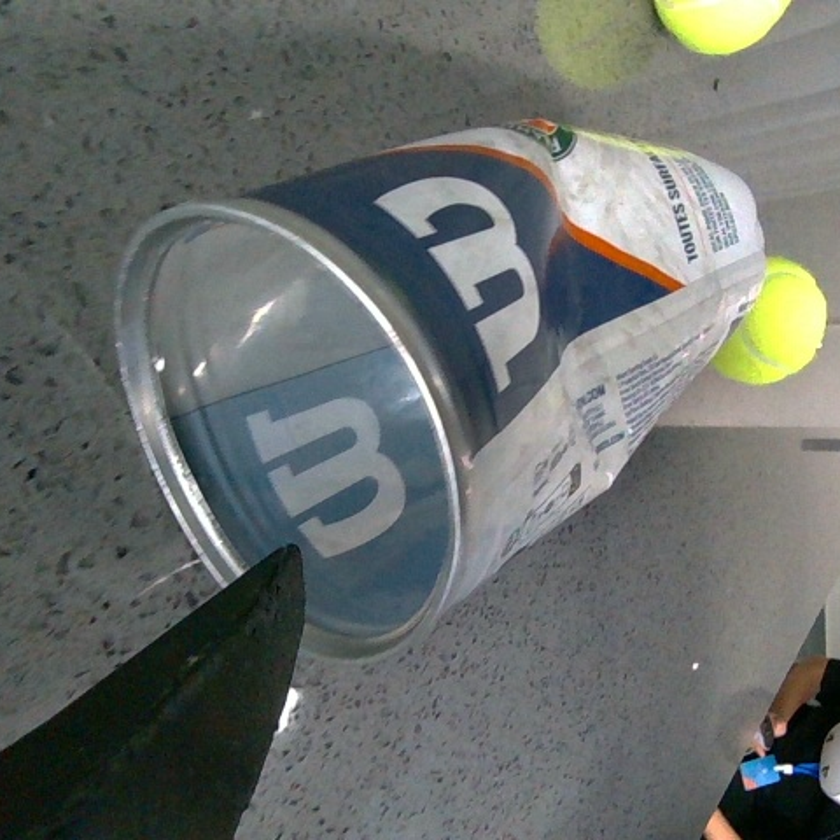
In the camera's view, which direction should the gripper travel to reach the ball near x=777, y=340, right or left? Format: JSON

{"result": "right"}

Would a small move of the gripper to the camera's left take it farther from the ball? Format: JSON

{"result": "yes"}

